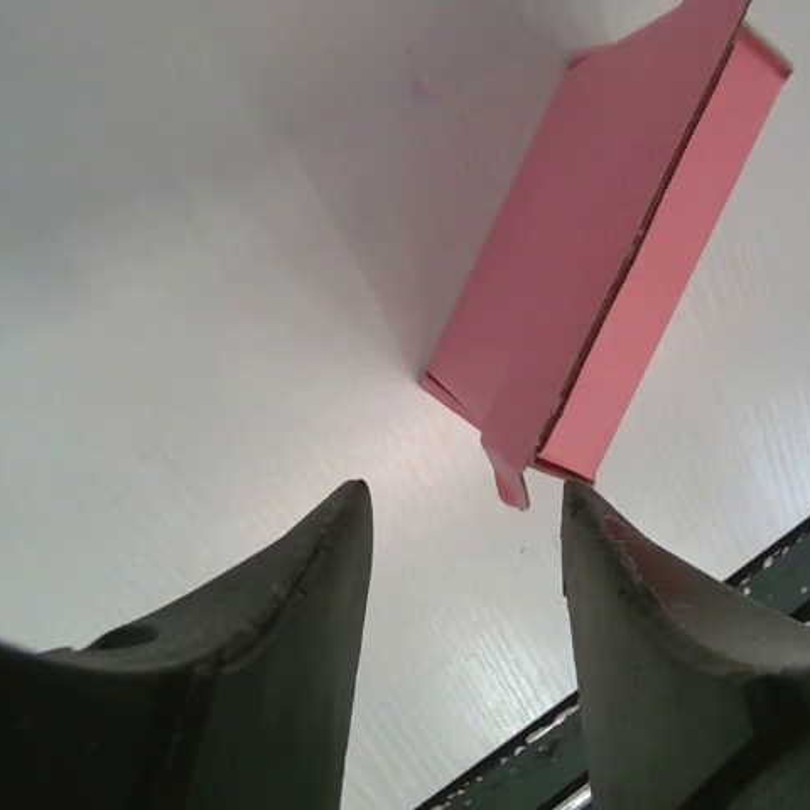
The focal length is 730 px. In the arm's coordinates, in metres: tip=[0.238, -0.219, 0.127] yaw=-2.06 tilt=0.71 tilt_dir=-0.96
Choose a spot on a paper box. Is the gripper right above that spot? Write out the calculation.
Paper box: at (665, 97)
Spot straight below the gripper: (347, 380)
Gap right in the picture ≈ 0.065 m
Gap up in the picture ≈ 0.084 m
Picture right, in the arm's axes = (cos(yaw), sin(yaw)) = (cos(-2.06), sin(-2.06)) = (-0.470, -0.883)
Picture up, in the arm's axes = (-sin(yaw), cos(yaw)) = (0.883, -0.470)
Move = gap right × picture right + gap up × picture up = 0.065 × (-0.470, -0.883) + 0.084 × (0.883, -0.470) = (0.044, -0.097) m
Goal = tip + move = (0.238, -0.219) + (0.044, -0.097) = (0.282, -0.316) m
Distance to move = √(0.044² + (-0.097)²) = 0.107 m
Lined up (within 0.02 m)? 0.107 ≥ 0.02, so no
